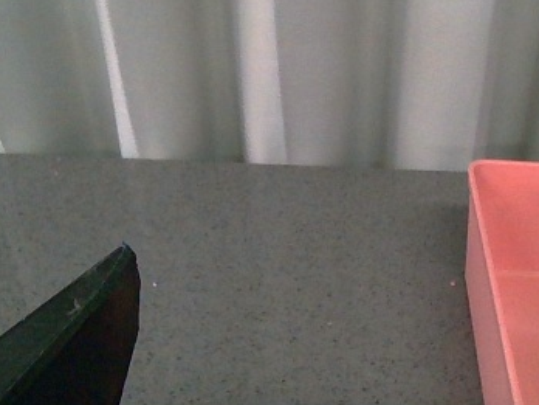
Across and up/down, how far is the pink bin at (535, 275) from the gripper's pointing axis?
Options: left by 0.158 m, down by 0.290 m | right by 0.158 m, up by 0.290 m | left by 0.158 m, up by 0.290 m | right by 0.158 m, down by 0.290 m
right by 0.158 m, down by 0.290 m

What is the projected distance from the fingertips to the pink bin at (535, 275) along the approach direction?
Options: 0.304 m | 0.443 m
0.304 m

